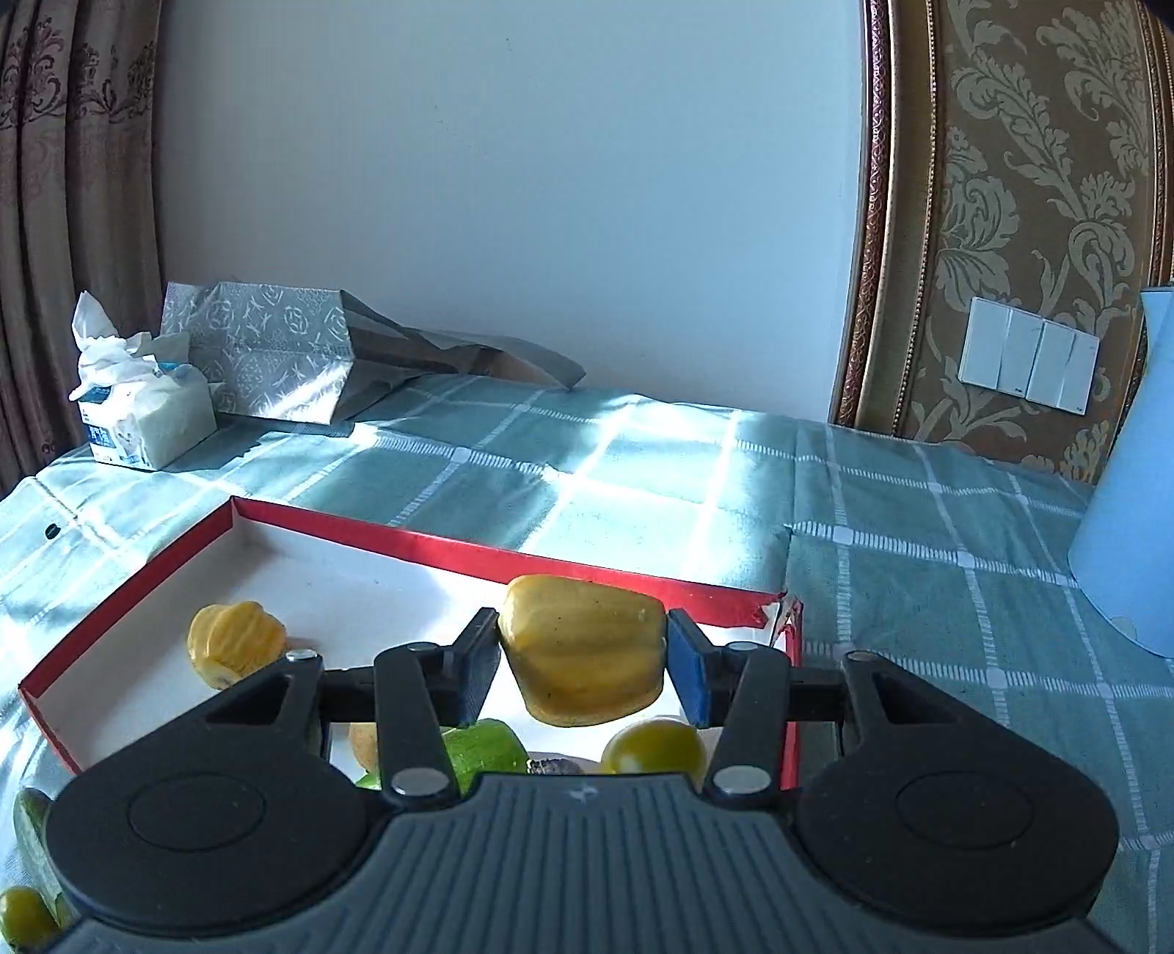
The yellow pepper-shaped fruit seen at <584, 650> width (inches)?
~1.4 in
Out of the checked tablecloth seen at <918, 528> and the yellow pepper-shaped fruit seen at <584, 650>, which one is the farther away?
the checked tablecloth
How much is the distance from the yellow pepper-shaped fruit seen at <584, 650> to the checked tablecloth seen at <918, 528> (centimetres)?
~30.6 cm
